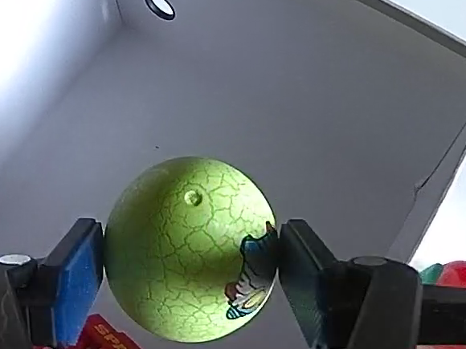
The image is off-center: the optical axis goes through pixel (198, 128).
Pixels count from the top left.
In the camera's frame, with x right, y down, z forward, what is the (x, y, z) position of the green cracked-pattern egg in mm? -> (-1, 31, 119)
